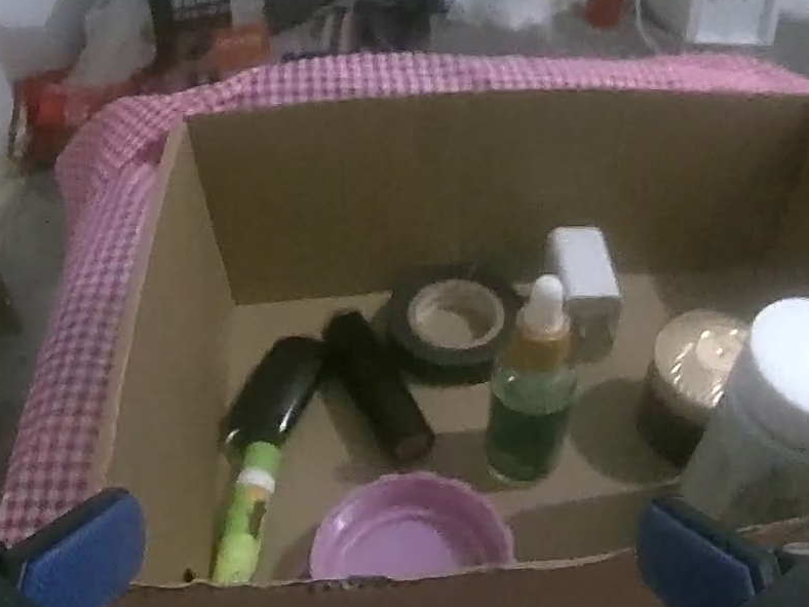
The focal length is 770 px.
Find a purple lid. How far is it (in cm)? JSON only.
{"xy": [407, 539], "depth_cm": 27.6}
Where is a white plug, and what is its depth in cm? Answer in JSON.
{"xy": [582, 264], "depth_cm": 33.0}
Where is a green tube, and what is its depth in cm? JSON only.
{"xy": [245, 508], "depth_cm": 27.9}
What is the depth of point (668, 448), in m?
0.30
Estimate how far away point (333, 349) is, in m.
0.34
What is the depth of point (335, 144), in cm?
32.2
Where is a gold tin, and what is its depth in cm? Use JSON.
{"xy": [691, 367], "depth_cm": 28.9}
